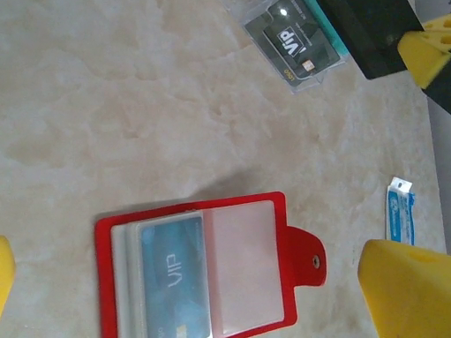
1. If the thin card at pixel (371, 16) tows the blue card at pixel (171, 272) behind it, which way is the pair heading in the image, left or right?
A: left B: right
B
2. Of the thin card at pixel (371, 16) or the blue card at pixel (171, 272), which one would someone be wrong to call the one on the right in this photo?
A: the blue card B: the thin card
A
